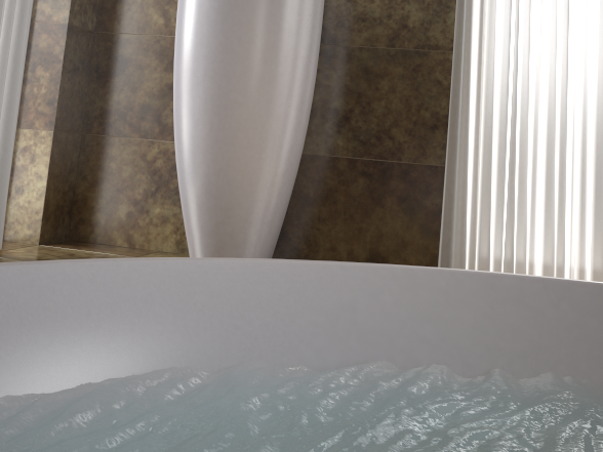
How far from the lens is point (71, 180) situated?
3.07m

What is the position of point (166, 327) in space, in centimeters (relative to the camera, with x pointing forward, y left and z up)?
(121, 17, -12)

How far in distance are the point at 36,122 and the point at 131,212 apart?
1.44 ft

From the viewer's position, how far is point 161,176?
119 inches

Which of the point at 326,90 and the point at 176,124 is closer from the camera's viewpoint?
the point at 176,124

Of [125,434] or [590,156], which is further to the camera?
[590,156]

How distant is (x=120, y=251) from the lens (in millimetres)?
2953

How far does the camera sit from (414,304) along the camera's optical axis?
4.59 feet

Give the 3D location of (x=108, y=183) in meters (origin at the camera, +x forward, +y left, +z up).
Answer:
(3.08, 0.66, 0.14)

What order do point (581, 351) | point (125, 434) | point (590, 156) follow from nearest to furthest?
point (125, 434)
point (581, 351)
point (590, 156)

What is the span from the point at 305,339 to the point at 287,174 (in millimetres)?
1380

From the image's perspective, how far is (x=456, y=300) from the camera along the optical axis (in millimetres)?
1415

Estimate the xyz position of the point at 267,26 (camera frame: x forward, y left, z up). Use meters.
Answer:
(2.50, 0.10, 0.56)

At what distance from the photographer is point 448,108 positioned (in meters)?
2.80

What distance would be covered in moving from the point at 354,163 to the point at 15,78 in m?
1.08

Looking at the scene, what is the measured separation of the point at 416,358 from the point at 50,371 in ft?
1.74

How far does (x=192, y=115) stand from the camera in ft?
8.44

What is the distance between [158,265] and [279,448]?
366 mm

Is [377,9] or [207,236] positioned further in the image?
[377,9]

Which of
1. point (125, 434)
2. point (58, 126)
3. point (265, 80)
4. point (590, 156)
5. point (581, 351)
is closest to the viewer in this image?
point (125, 434)

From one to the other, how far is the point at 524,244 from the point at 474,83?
1.61 ft

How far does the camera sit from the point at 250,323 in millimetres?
1285

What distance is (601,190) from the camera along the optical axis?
105 inches
